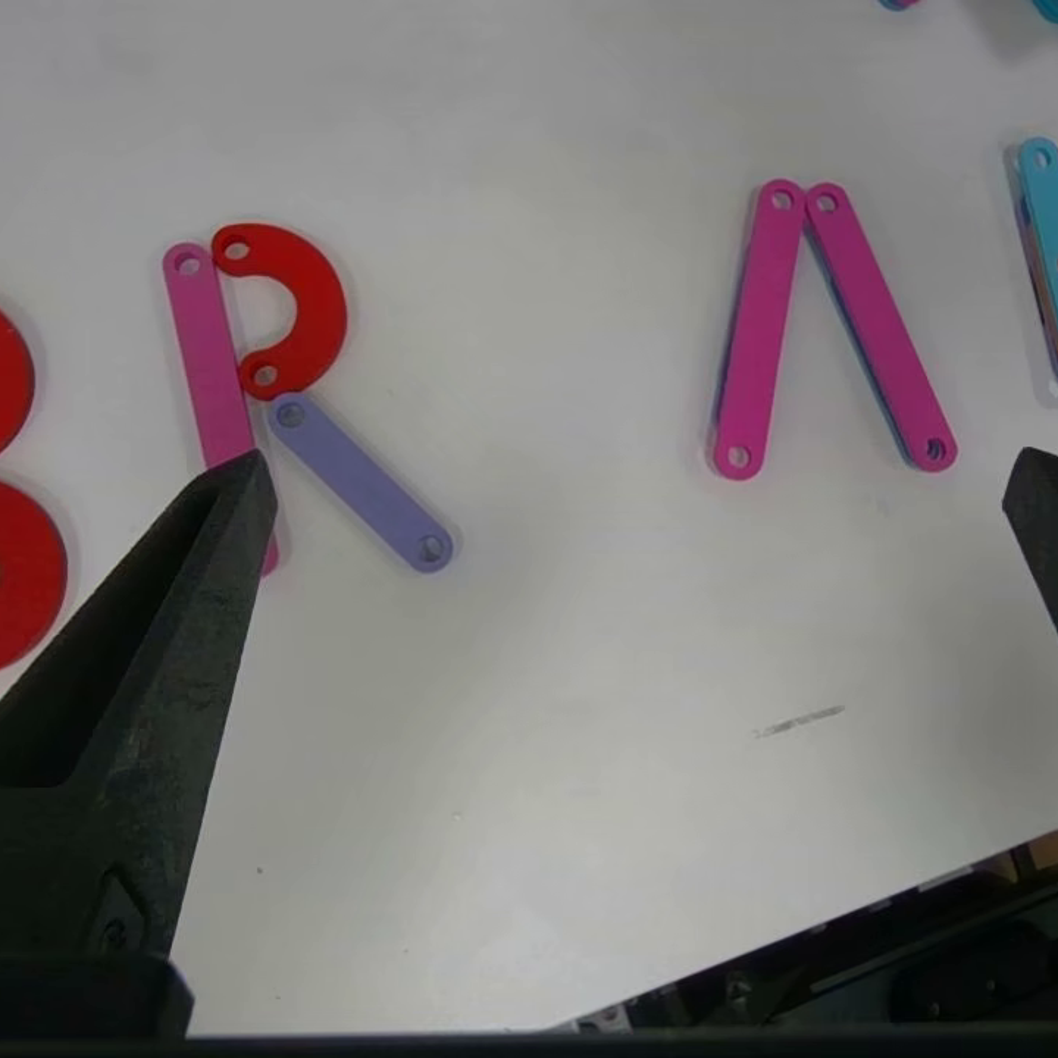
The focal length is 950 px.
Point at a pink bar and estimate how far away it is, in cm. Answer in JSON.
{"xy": [910, 398], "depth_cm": 39.2}
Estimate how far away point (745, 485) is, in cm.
38.4
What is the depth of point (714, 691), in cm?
36.7
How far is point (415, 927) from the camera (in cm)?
33.4
